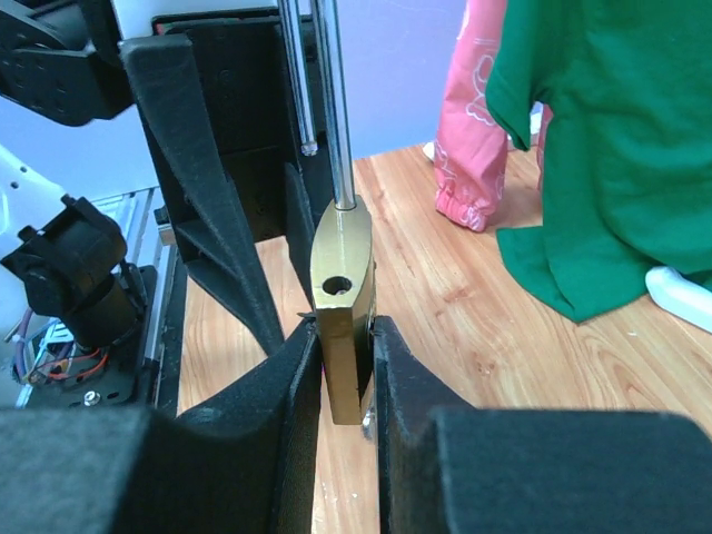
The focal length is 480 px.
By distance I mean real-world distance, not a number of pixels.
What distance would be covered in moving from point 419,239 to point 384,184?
0.135 m

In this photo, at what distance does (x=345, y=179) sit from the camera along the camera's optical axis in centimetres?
14.2

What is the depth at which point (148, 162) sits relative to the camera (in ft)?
2.393

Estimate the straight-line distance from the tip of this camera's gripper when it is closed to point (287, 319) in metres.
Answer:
0.355

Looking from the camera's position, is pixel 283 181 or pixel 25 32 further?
pixel 25 32

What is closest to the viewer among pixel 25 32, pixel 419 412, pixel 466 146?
pixel 419 412

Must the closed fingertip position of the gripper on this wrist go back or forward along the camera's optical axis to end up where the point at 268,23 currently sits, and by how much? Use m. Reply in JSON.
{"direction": "forward", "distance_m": 0.026}

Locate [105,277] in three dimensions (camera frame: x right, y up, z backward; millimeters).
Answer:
(-230, -10, -444)

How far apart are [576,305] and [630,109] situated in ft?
0.568

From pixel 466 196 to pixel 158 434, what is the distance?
522 millimetres

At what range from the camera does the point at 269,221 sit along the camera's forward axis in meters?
0.217

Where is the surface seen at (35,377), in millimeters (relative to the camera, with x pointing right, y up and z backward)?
(-318, -110, -482)

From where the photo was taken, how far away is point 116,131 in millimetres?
692

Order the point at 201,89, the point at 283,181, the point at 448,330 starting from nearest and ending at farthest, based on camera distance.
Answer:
the point at 201,89
the point at 283,181
the point at 448,330

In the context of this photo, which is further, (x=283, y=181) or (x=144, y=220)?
(x=144, y=220)

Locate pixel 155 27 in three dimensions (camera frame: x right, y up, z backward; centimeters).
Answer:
(-6.9, 8.3, -16.6)

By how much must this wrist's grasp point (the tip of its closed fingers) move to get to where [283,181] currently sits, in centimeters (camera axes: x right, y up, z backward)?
(-3.0, 5.5, -5.8)

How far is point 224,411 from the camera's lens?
77mm

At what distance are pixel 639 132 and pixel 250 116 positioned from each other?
1.121 ft

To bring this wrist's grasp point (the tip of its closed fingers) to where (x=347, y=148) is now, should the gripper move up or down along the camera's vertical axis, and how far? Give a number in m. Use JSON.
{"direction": "up", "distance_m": 0.053}

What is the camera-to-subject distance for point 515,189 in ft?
1.967

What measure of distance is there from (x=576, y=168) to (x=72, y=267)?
453mm

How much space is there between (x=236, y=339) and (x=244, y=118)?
33.5 centimetres

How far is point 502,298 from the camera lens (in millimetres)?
470

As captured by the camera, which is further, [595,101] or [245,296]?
[595,101]

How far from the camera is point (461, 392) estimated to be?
0.401 meters

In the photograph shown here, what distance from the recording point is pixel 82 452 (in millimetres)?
33
